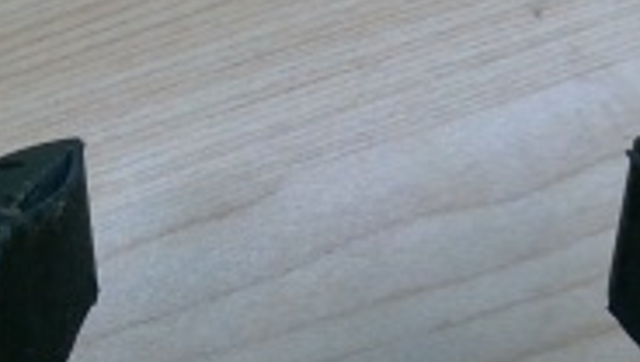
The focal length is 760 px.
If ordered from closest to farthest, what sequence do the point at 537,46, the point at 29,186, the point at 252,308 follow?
the point at 29,186, the point at 252,308, the point at 537,46

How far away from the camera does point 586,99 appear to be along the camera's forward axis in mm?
147

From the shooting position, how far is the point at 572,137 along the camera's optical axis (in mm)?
143

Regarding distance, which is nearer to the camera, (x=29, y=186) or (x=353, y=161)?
(x=29, y=186)

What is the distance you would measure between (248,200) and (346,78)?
0.033 meters

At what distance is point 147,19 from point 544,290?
97 millimetres

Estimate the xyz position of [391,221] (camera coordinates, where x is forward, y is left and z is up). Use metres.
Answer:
(0.136, -0.013, -0.007)

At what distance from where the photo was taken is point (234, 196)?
0.139m

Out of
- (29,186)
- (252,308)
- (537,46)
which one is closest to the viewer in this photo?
(29,186)

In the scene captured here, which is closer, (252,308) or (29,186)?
(29,186)

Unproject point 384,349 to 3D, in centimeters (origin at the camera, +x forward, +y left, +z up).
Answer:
(12.4, -1.1, -2.8)

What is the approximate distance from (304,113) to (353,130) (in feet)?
0.034

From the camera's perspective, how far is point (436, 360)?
4.85 inches

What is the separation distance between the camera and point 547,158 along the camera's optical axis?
14.1 centimetres

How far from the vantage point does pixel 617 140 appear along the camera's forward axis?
14.3 centimetres

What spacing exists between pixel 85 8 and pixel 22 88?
2.3 cm

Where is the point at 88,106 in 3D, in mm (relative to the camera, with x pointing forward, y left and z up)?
(150, 46, 15)

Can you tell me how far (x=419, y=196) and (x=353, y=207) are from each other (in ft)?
0.040

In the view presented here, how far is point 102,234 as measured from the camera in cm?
13.6

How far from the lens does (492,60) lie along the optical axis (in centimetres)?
15.3

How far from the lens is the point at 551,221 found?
13.5 cm

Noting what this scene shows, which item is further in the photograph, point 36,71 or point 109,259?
point 36,71
